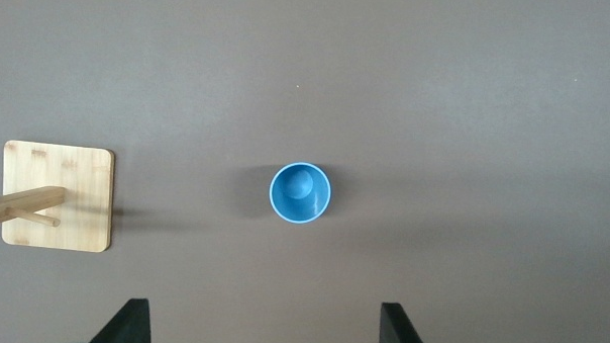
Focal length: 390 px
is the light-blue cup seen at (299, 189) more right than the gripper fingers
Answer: yep
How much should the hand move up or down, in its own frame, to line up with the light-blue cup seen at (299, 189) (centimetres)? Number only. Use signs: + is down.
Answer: -0.3
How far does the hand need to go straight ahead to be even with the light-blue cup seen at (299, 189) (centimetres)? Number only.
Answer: 44.1
